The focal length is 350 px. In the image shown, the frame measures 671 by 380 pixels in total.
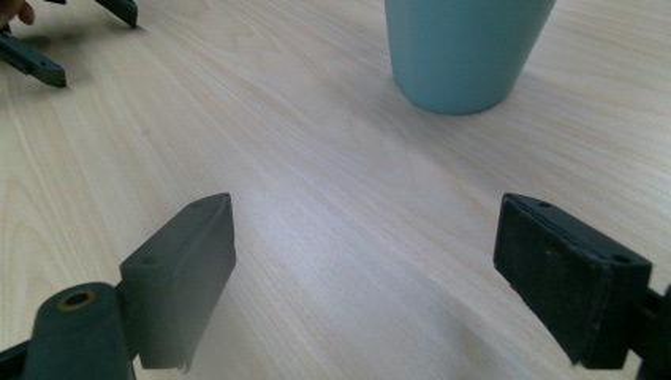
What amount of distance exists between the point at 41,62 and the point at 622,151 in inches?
14.34

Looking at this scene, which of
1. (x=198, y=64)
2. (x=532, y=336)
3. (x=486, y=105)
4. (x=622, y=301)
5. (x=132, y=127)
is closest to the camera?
(x=622, y=301)

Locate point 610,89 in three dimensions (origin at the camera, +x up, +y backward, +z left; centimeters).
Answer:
(5.6, -19.0, -15.3)

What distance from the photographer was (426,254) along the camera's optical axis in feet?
0.478

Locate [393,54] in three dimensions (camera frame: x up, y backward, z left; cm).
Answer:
(7.8, -19.8, -3.4)

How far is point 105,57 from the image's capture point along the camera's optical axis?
288 millimetres

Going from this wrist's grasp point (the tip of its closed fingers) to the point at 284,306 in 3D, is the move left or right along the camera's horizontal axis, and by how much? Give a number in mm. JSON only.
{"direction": "left", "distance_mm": 29}

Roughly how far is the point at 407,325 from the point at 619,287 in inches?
3.12

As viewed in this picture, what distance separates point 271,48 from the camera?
0.857 ft

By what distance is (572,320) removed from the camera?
0.070 m

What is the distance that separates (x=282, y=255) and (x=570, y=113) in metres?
0.168

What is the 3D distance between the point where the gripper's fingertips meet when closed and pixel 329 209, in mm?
54

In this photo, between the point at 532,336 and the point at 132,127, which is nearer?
the point at 532,336

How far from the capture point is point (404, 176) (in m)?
0.172

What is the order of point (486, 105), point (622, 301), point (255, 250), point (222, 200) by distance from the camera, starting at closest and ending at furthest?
1. point (622, 301)
2. point (222, 200)
3. point (255, 250)
4. point (486, 105)

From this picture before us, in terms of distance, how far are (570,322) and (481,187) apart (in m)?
0.098

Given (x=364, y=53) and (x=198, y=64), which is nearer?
(x=364, y=53)

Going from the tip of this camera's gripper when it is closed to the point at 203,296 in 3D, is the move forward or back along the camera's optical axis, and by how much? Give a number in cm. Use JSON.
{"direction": "back", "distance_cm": 3.6}

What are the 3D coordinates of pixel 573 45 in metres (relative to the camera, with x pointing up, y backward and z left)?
(0.092, -0.217, -0.152)

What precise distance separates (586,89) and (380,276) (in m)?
0.162

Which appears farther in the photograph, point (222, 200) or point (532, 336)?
point (532, 336)

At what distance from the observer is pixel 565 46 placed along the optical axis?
21.8 cm

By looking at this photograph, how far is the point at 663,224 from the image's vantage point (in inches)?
5.56

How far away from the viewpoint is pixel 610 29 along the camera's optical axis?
22.3 cm

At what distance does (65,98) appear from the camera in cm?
25.6

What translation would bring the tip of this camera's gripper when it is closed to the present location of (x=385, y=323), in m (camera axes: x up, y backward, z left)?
(-0.045, -0.019, -0.010)

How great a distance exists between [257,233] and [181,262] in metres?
0.097
